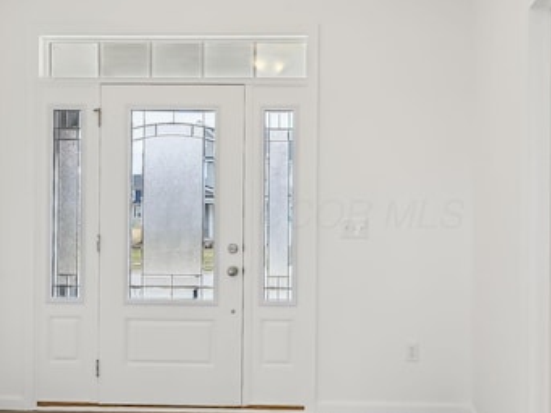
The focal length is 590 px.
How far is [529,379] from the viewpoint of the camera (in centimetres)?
230

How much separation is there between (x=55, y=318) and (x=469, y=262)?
109 inches

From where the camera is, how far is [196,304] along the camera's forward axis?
13.1 ft

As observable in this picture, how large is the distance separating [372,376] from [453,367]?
0.53 m

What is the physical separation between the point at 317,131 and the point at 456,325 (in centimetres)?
156

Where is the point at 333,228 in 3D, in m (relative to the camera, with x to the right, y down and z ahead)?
(0.39, 0.14, 3.85)

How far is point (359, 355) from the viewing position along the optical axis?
3813 millimetres

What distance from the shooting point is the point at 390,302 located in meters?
3.80

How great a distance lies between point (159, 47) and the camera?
162 inches

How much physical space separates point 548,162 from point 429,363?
6.21ft

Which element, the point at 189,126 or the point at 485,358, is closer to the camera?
the point at 485,358

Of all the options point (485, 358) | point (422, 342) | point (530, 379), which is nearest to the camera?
point (530, 379)

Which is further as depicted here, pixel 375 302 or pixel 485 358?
pixel 375 302

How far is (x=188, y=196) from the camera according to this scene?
4005mm

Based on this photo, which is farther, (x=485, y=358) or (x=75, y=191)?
(x=75, y=191)

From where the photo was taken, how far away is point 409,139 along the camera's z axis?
3.79 metres

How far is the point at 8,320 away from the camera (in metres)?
4.22

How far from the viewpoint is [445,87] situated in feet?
12.3

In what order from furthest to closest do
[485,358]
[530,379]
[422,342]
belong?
[422,342], [485,358], [530,379]

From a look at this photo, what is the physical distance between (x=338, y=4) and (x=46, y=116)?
2084mm

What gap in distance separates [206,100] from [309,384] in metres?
1.98

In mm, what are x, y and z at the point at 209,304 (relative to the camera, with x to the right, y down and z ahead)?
(-422, 644, 3977)

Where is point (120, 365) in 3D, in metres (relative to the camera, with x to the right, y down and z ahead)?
(-1.01, 1.05, 4.08)
